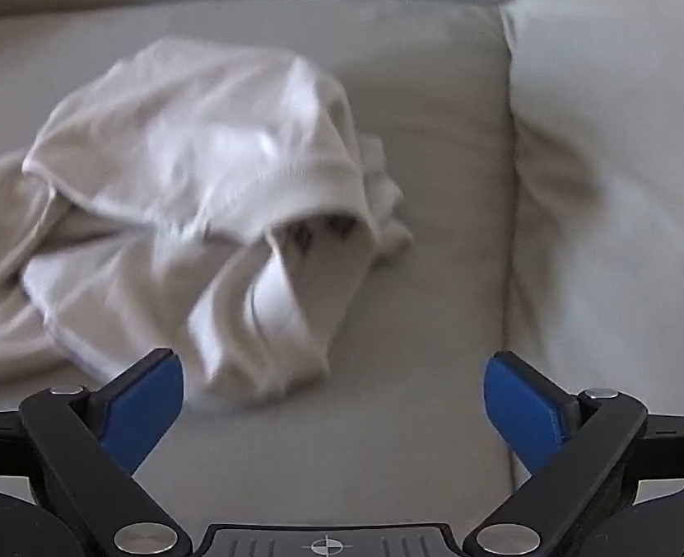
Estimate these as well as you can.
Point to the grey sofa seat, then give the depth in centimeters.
(436, 98), 43.0 cm
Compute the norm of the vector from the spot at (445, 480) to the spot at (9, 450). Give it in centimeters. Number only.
18.7
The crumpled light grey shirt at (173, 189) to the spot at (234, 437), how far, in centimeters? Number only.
11.3
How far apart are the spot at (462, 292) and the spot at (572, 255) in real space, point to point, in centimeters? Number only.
5.9
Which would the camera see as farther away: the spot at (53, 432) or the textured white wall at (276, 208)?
not in this picture
